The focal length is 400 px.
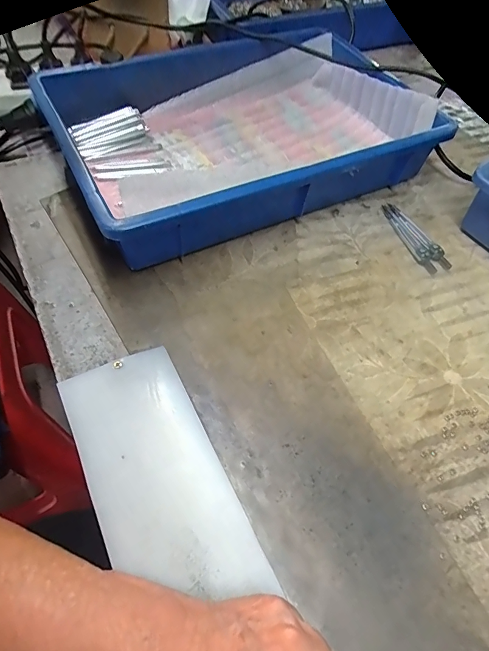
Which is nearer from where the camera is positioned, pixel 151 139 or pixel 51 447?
pixel 151 139

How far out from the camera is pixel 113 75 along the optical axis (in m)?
0.460

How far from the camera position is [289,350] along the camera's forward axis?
0.376m

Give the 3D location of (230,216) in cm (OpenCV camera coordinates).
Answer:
(-1.3, -10.7, 39.2)

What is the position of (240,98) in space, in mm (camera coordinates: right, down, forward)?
(-6, -321, 564)

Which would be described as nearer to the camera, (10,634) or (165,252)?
(10,634)

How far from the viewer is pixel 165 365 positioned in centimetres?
34.8

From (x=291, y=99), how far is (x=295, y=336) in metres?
0.382

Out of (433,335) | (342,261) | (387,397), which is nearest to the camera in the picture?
(387,397)

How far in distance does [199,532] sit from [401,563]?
146 millimetres

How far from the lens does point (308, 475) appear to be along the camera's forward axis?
31.5 centimetres

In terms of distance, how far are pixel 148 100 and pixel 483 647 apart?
24.53 inches

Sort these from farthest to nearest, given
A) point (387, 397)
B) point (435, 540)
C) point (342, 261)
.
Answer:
point (342, 261) → point (387, 397) → point (435, 540)

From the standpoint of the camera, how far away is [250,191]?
0.372m

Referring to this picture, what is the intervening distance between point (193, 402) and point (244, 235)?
20.0cm

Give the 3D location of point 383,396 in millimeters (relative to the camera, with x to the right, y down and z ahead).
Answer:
(125, 64, 359)

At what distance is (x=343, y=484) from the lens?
1.032 feet

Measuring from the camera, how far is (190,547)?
0.899 ft

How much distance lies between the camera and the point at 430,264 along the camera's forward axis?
0.440 meters

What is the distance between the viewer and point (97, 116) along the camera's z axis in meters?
0.468

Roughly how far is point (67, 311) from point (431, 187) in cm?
46.3

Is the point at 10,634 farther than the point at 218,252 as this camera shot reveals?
No

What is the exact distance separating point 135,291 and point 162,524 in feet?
0.700
